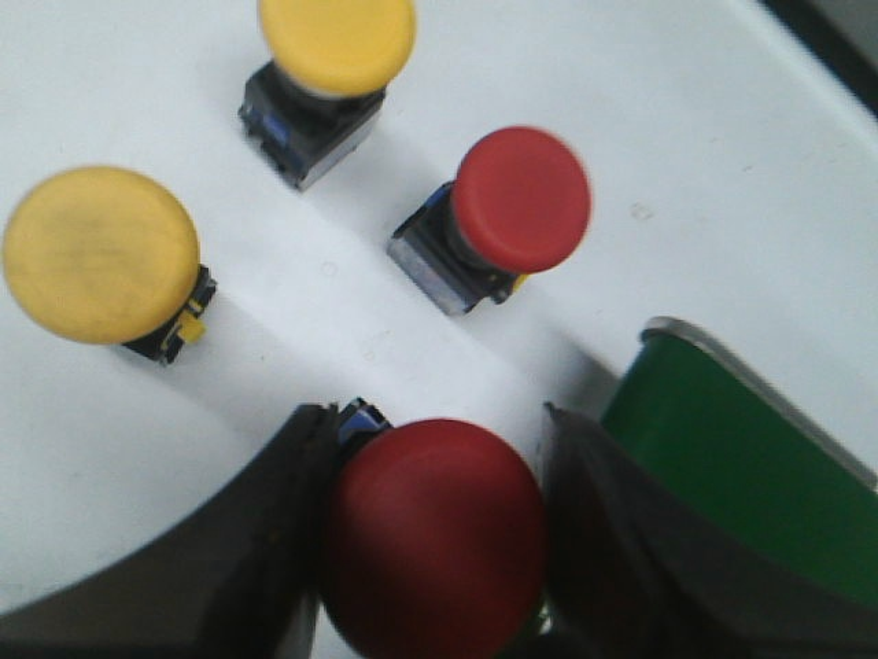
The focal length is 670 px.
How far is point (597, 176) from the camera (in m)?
0.266
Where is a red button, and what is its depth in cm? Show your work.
Location: (519, 192)
Opposite edges: (471, 148), (573, 250)
Size in the image = √((573 − 471)² + (250 − 148)²) = 144 px
Actual size ≈ 3.7 cm
Distance from the camera = focal length × actual size ÷ size in the image = 670 × 3.7 ÷ 144 = 17.2 cm
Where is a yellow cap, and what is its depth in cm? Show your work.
Location: (99, 240)
Opposite edges: (100, 166), (100, 342)
Size in the image = 342 − 166 = 176 px
Actual size ≈ 3.7 cm
Distance from the camera = focal length × actual size ÷ size in the image = 670 × 3.7 ÷ 176 = 14.1 cm
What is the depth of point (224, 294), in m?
0.219
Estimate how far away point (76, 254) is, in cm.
14.0
